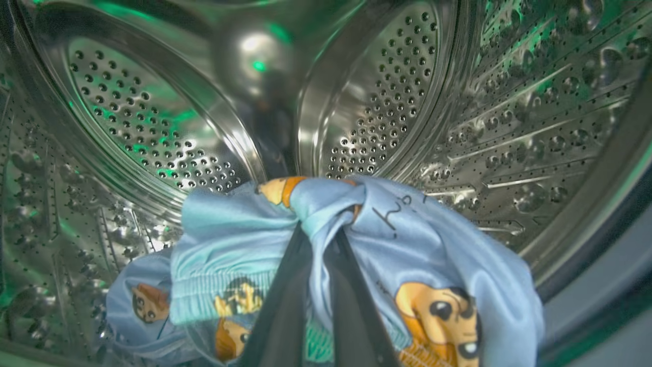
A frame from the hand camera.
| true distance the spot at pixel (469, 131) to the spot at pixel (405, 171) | 113 mm |
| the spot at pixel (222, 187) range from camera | 393 mm |
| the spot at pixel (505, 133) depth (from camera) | 259 mm |
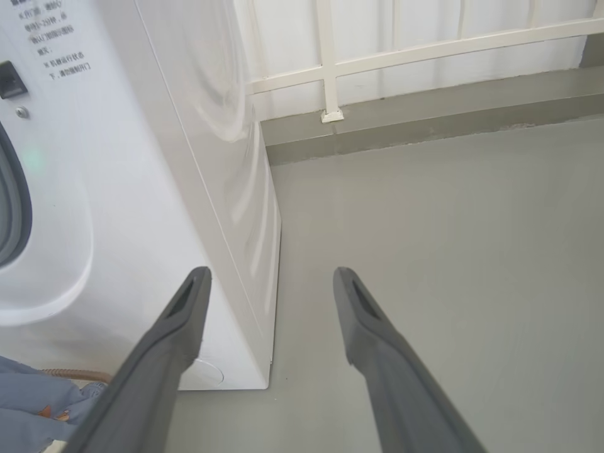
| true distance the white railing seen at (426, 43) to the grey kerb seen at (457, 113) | 213 mm |
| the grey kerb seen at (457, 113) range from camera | 871 mm |
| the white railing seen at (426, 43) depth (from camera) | 879 mm |
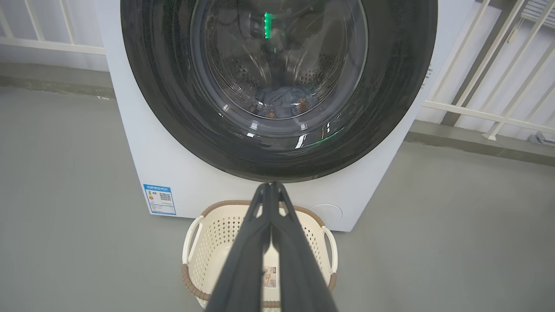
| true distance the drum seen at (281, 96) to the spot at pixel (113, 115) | 904 mm |
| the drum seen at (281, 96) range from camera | 419 mm |
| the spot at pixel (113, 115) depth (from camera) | 929 mm |
